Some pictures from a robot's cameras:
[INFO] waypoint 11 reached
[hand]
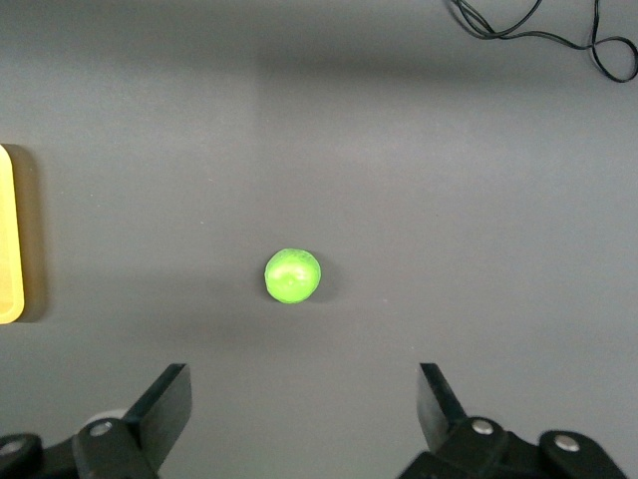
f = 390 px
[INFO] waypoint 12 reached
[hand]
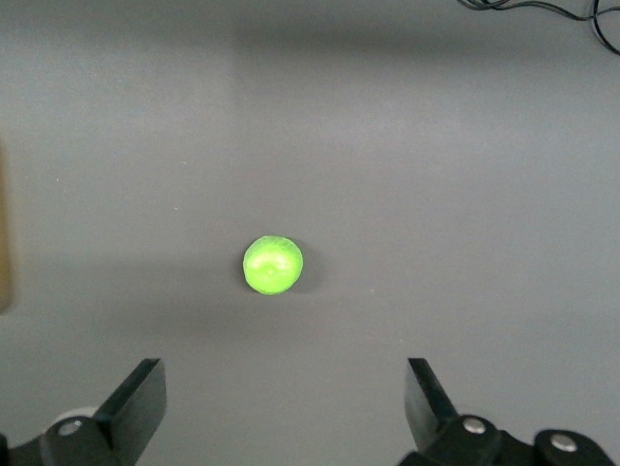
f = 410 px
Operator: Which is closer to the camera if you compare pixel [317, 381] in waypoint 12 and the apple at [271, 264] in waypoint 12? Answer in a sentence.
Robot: Of pixel [317, 381] in waypoint 12 and the apple at [271, 264] in waypoint 12, the one in front from the camera's view is the apple at [271, 264] in waypoint 12.
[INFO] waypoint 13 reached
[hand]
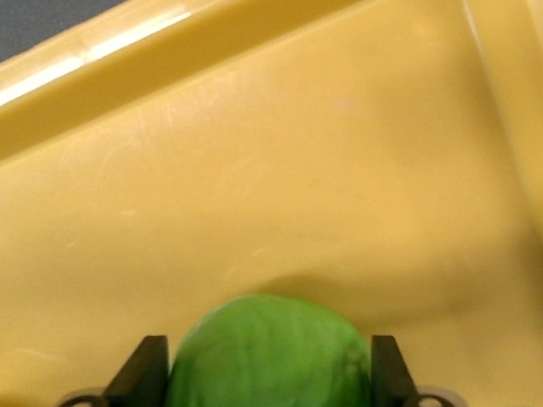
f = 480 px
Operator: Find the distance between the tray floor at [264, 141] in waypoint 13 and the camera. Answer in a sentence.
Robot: The range from the camera to the tray floor at [264, 141] in waypoint 13 is 17.7 centimeters.
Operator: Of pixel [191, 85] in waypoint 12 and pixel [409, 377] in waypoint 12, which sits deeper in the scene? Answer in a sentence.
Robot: Of the pair pixel [191, 85] in waypoint 12 and pixel [409, 377] in waypoint 12, the one farther out is pixel [191, 85] in waypoint 12.
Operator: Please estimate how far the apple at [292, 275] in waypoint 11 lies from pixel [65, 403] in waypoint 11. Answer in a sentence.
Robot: distance from the apple at [292, 275] in waypoint 11 to pixel [65, 403] in waypoint 11 is roughly 44.1 centimeters
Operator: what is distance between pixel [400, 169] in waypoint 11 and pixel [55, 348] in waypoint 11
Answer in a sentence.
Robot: The actual distance between pixel [400, 169] in waypoint 11 and pixel [55, 348] in waypoint 11 is close to 59.1 centimeters.
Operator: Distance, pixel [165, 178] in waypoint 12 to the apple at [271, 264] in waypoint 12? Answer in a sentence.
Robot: The distance from pixel [165, 178] in waypoint 12 to the apple at [271, 264] in waypoint 12 is 19.5 centimeters.
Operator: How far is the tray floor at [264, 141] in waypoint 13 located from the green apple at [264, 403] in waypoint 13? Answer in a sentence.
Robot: The tray floor at [264, 141] in waypoint 13 and the green apple at [264, 403] in waypoint 13 are 8.9 centimeters apart.
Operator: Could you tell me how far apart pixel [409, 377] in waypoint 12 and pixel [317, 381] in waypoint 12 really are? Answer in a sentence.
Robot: A string stretched from pixel [409, 377] in waypoint 12 to pixel [317, 381] in waypoint 12 would measure 48.6 centimeters.
